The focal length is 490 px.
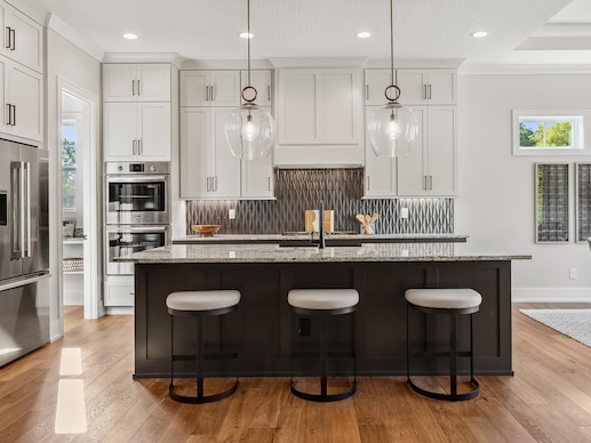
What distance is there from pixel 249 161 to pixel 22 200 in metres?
2.45

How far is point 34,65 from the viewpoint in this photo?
4168 millimetres

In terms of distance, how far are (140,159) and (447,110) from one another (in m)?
3.51

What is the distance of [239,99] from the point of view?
18.6 feet

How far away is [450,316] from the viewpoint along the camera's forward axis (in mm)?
2890

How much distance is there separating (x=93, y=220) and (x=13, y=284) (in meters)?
1.65

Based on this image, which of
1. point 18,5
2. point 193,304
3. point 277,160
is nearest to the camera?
point 193,304

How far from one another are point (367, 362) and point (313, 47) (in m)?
3.34

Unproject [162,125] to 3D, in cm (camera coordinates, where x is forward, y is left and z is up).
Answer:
(543, 146, 107)

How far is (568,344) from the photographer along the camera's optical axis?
4.03 metres

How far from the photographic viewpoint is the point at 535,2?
3.91 metres

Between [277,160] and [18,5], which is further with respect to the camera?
[277,160]

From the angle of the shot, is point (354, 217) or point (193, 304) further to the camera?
point (354, 217)

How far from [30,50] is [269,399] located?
3.42 meters

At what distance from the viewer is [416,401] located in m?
2.87

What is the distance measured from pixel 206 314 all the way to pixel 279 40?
3.14m

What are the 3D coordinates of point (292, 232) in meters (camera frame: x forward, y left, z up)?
(5.81, 0.04, -0.13)

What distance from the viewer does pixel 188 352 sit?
3.35m

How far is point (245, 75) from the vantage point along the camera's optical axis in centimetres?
561

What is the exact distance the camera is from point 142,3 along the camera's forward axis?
160 inches

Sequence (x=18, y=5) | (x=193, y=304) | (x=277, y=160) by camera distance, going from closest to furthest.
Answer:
(x=193, y=304), (x=18, y=5), (x=277, y=160)

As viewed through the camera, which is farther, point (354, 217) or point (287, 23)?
point (354, 217)

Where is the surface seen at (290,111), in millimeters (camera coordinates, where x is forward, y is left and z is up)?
(5539, 49, 1259)
